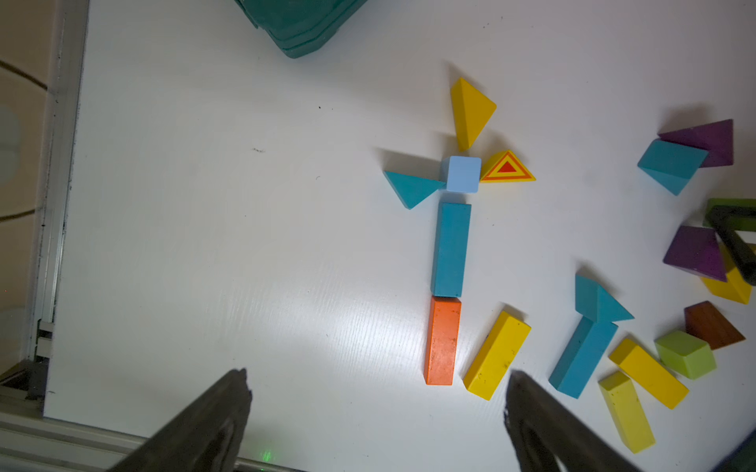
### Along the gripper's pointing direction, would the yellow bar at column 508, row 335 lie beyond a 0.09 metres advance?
yes

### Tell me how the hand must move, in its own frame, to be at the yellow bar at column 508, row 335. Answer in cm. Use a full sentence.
The fingertips will meet the yellow bar at column 508, row 335 after a gripper-frame move of 14 centimetres to the right, 13 centimetres down and 14 centimetres forward.

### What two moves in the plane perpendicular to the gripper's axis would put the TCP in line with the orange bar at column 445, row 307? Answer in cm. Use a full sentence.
To line the gripper up with the orange bar at column 445, row 307 in its own frame, it should move 7 centimetres to the right and 10 centimetres down.

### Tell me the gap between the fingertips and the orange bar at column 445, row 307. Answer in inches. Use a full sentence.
The separation between the fingertips and the orange bar at column 445, row 307 measures 8 inches.

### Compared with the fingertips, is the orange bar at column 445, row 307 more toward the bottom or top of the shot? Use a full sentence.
The orange bar at column 445, row 307 is closer to the top edge than the fingertips.

